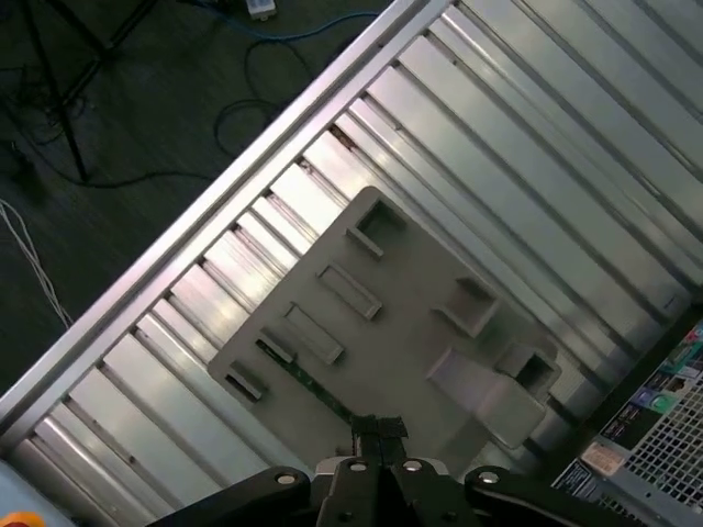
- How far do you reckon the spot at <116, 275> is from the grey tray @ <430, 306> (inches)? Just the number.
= 42
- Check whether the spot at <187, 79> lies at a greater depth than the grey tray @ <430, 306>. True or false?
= true
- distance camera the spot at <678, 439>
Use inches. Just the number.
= 11
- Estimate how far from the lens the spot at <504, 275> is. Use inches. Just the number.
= 15
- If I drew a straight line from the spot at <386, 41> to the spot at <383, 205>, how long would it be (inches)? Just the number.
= 6
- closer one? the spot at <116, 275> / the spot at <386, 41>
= spot at <386, 41>
